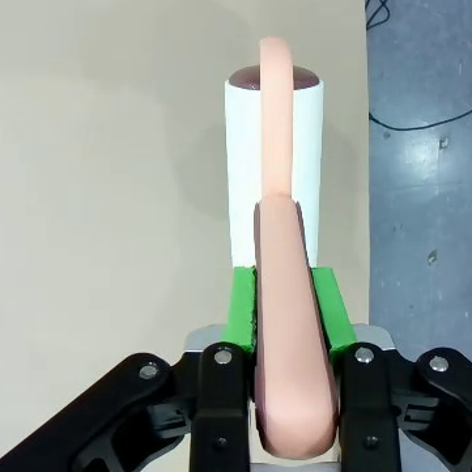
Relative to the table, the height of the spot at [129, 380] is 8.2 inches.
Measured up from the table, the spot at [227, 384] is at 8.2 inches.
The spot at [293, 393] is 8.2 inches above the table.
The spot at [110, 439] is 8.8 inches above the table.
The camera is 11.5 inches above the table.
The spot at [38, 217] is 0.0 inches above the table.
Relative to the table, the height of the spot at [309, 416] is 8.4 inches.
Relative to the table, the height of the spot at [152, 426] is 8.3 inches.
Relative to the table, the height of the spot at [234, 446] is 8.9 inches.
